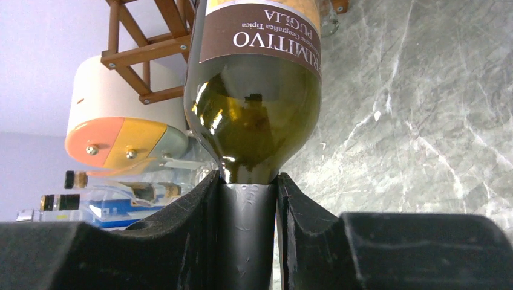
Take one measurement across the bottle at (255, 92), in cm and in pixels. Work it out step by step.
Physical size: about 6.4 cm
Edges: (184, 92), (320, 92)
Size in pixels = 320 - 184 = 136 px
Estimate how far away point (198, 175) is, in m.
0.603
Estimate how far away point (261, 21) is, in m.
0.115
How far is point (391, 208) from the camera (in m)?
0.269
